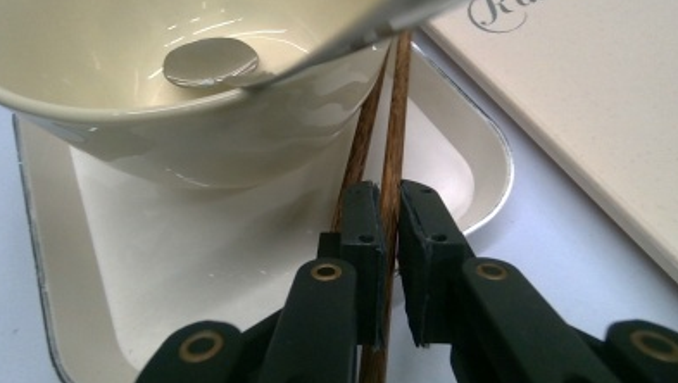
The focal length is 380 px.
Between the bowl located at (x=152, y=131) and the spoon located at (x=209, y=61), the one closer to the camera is the bowl.
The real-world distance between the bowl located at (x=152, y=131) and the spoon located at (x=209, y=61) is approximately 8.5 centimeters.
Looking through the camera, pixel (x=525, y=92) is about 15.8 centimeters away.
